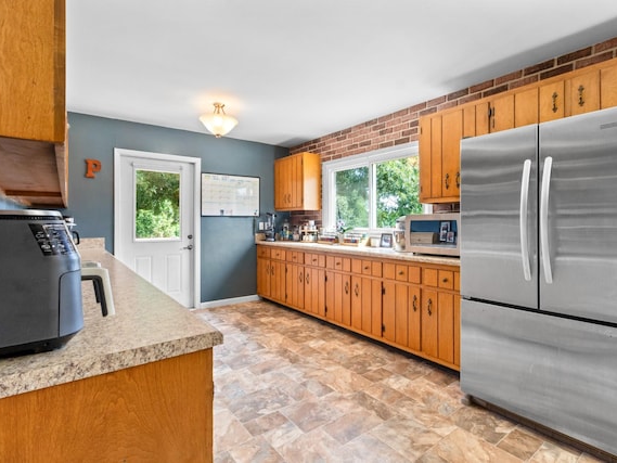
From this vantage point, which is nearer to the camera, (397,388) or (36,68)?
(36,68)

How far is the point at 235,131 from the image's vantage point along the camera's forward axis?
4400 millimetres

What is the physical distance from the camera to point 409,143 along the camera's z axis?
3490 mm

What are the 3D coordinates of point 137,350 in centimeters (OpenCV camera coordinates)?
(-38, 26, 75)

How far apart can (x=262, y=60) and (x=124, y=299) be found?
6.50 ft

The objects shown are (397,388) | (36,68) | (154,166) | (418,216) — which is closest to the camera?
(36,68)

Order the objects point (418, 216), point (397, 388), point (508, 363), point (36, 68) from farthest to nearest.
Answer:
1. point (418, 216)
2. point (397, 388)
3. point (508, 363)
4. point (36, 68)

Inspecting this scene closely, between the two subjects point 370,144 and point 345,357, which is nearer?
point 345,357

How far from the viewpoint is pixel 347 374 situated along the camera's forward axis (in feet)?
8.55

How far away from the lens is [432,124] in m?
2.91

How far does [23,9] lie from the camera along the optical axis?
0.64m

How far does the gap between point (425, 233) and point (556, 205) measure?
1122mm

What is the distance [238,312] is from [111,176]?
7.21 ft

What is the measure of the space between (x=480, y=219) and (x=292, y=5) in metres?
1.66

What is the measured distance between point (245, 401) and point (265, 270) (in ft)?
8.94

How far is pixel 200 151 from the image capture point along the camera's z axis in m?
4.48

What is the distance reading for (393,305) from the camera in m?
3.03

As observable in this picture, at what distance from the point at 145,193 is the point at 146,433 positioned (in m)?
3.87

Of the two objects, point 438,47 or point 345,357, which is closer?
point 438,47

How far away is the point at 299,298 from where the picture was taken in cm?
422

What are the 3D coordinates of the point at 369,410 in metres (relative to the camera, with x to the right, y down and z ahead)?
(0.38, 1.11, 2.12)

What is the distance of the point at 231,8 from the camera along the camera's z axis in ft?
6.26

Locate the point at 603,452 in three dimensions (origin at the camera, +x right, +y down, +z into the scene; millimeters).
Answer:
(1503, 1127, 1729)
